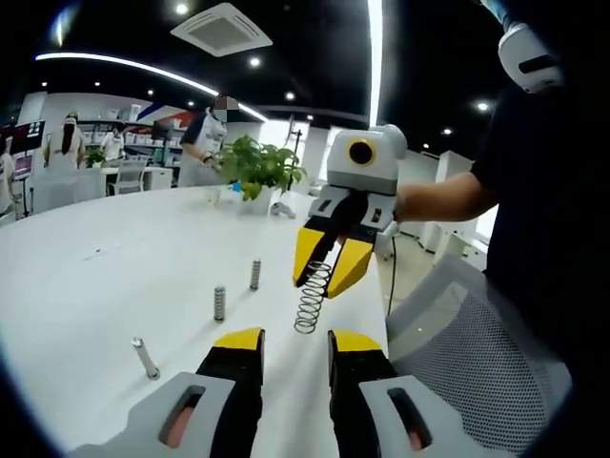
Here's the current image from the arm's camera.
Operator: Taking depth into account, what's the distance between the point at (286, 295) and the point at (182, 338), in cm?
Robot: It's about 19.1 centimetres.
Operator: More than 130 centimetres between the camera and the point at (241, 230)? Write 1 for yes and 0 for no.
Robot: 0
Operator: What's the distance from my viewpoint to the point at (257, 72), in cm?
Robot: About 299.3 centimetres.
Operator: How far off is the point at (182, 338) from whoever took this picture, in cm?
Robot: The camera is 19.3 centimetres from the point at (182, 338).
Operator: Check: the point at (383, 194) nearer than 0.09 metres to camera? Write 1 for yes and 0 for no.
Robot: 0
